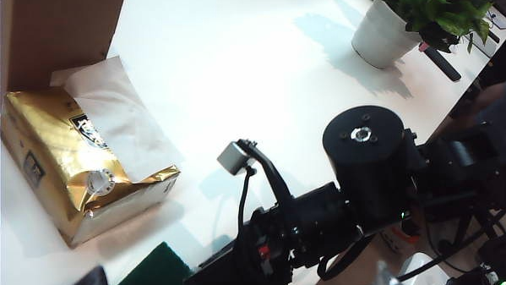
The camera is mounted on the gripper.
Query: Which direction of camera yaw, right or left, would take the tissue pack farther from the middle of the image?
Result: right
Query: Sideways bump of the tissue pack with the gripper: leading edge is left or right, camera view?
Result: left
